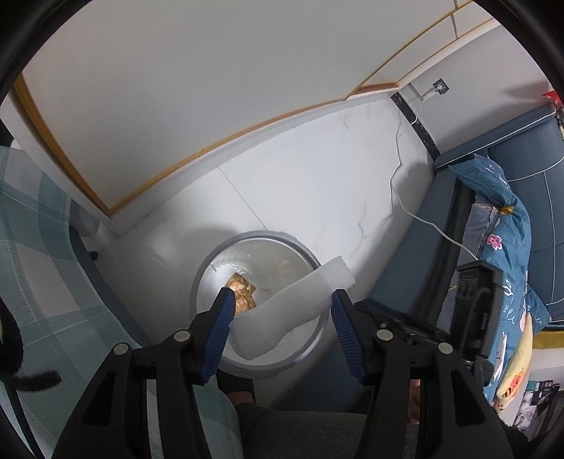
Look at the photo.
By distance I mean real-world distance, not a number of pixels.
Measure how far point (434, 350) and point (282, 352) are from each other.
~259 millimetres
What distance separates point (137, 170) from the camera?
~274 millimetres
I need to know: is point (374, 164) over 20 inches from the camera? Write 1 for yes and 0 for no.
1
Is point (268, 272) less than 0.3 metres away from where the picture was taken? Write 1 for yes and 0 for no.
0
